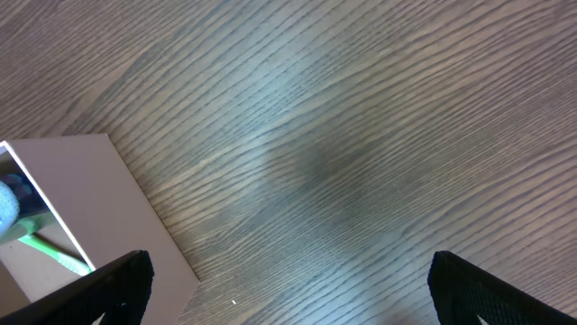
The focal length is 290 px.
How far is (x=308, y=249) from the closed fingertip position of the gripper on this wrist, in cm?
21.8

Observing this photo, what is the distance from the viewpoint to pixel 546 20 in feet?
0.861

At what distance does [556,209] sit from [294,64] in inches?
11.62

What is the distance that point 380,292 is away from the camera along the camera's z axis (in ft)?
1.008

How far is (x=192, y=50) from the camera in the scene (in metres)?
0.281

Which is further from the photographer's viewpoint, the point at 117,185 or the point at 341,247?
the point at 341,247

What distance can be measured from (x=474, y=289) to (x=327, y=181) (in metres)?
0.221

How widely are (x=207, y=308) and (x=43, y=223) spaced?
0.588ft

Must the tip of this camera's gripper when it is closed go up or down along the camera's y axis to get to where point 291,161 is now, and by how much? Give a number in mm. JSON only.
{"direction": "up", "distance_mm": 35}

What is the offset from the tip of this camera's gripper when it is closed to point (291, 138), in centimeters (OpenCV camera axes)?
(0.6, -5.7, 19.4)

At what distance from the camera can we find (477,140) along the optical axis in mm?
281

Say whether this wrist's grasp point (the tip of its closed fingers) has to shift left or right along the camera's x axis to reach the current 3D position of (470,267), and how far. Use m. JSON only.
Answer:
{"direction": "right", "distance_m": 0.050}

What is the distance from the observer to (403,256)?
300mm

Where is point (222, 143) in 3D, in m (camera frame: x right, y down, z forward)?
(-0.064, -0.018, 0.293)

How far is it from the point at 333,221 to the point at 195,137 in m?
0.163

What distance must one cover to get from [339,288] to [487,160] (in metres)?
0.196

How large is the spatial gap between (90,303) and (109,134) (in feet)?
0.894

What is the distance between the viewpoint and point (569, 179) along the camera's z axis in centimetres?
28.2

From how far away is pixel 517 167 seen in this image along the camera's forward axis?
11.12 inches

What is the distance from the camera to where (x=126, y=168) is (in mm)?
300

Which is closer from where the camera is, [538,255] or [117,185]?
[117,185]

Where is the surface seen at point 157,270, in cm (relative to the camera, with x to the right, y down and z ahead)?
(-11.6, 9.8, 26.2)

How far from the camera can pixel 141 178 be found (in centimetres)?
30.2

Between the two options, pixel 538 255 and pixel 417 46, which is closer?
pixel 417 46

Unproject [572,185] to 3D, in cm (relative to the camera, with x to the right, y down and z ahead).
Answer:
(28.0, 2.4, 28.2)
